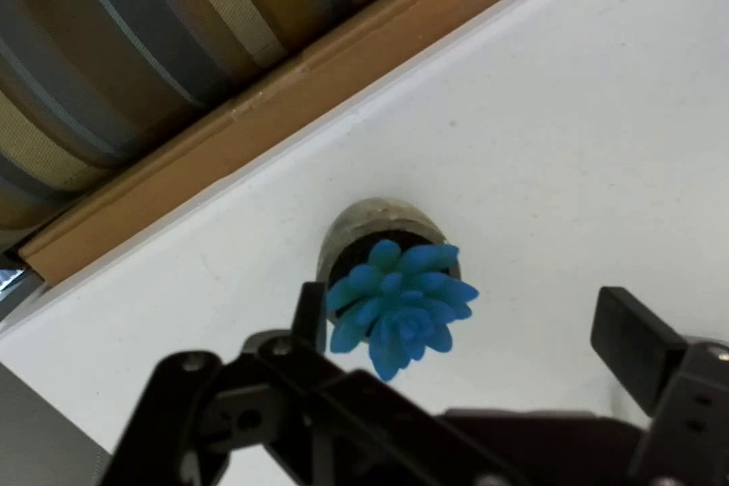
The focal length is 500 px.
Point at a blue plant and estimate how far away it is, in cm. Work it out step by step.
Position in the image: (401, 299)
Edge pixels: (370, 251), (422, 356)
Size in the image = √((422 - 370)² + (356 - 251)²) = 117 px
Actual size ≈ 4.4 cm
Depth = focal length · actual size / size in the image = 500 · 4.4 / 117 = 18.8 cm
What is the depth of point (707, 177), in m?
0.248
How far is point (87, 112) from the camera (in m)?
0.257
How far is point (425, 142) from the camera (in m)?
0.231
